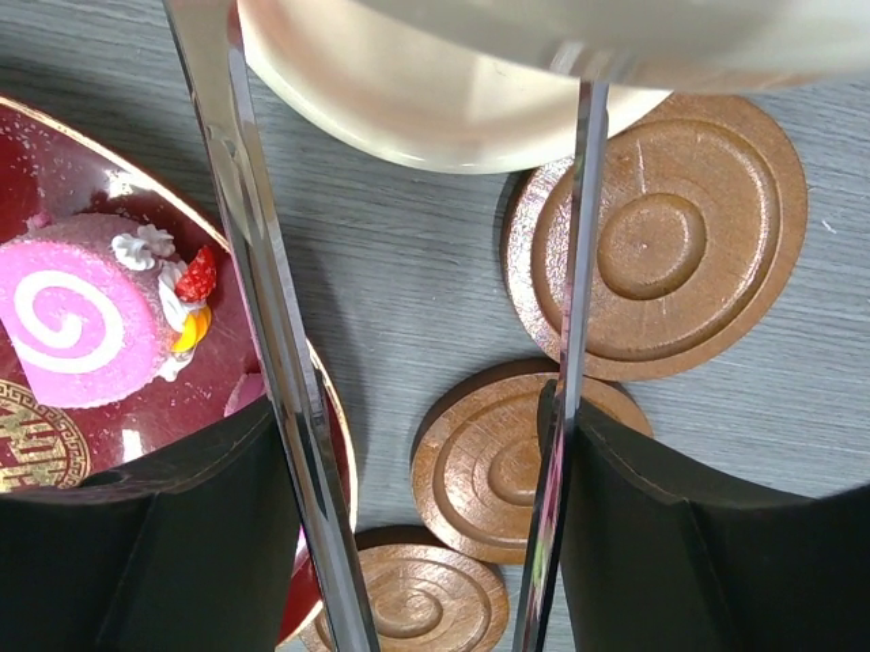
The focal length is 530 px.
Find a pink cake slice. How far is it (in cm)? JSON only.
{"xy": [91, 336], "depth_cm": 16.3}
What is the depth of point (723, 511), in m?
0.054
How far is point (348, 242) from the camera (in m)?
0.195
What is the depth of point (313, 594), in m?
0.248
